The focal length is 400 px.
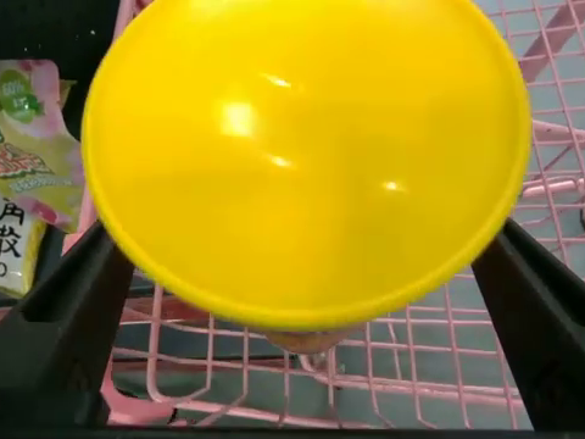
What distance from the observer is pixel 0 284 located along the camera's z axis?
414mm

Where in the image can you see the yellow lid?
[305,159]

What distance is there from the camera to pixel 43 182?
0.324 metres

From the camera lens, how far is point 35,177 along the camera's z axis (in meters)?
0.322

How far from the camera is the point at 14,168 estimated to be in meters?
0.320

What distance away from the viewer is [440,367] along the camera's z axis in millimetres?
751

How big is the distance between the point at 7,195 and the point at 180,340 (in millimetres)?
528

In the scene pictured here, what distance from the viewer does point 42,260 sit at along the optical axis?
16.84 inches

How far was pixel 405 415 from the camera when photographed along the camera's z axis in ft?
2.505

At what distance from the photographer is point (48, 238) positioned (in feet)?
1.420

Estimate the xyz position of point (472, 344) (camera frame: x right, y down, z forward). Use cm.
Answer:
(33.1, 23.3, 76.2)

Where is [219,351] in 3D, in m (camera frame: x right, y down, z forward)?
(-0.149, 0.268, 0.798)
